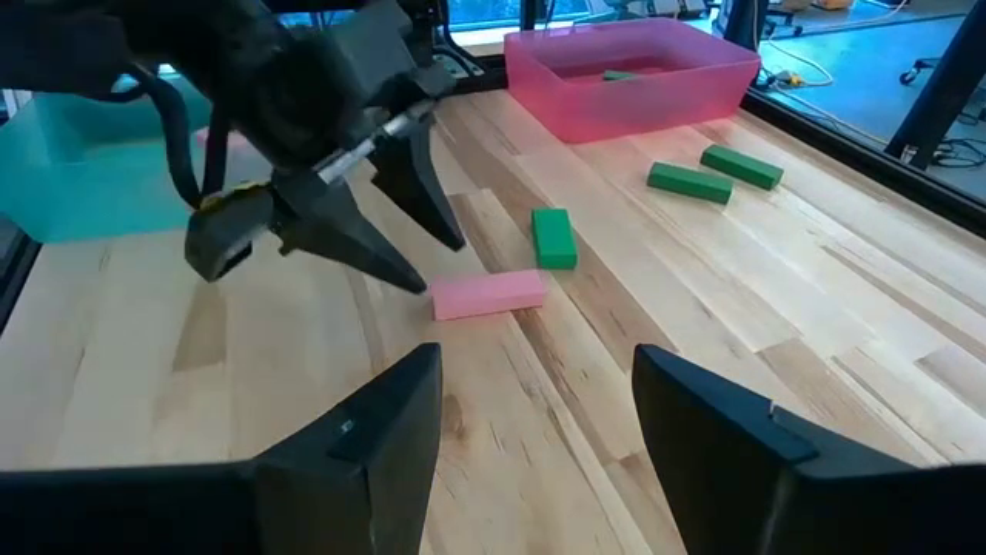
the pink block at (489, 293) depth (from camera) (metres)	0.344
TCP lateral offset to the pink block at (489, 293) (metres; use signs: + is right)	-0.021
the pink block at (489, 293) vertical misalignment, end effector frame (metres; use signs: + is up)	-0.075
